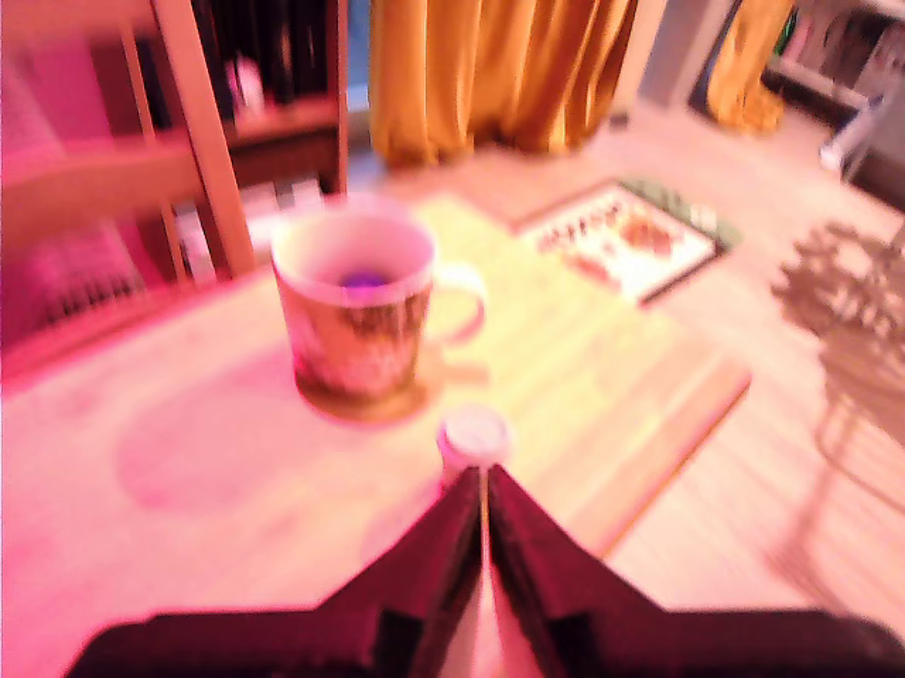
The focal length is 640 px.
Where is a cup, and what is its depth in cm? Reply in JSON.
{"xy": [359, 269], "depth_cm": 36.5}
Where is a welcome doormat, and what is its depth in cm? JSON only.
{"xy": [629, 232], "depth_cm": 181.6}
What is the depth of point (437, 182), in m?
1.88
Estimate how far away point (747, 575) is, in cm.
108.7
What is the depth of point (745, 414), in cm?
136.5
